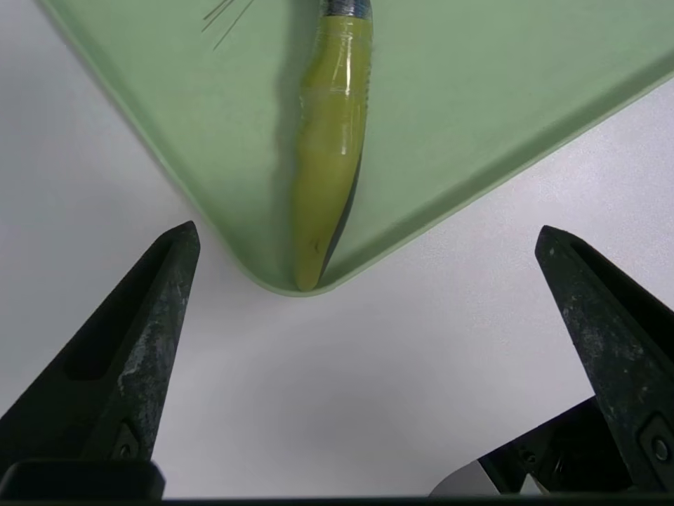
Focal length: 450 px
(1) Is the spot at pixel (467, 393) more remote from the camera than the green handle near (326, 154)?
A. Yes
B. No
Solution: A
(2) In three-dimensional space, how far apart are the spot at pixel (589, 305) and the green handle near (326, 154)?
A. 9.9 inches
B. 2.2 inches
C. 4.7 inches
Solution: C
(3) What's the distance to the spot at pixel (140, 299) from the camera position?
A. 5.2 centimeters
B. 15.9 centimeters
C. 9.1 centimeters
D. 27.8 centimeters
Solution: C
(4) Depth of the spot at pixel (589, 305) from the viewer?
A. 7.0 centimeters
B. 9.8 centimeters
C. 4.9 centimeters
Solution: B
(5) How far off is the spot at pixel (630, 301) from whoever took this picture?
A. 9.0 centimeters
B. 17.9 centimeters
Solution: A
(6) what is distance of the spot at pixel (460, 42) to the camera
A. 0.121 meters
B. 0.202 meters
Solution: B
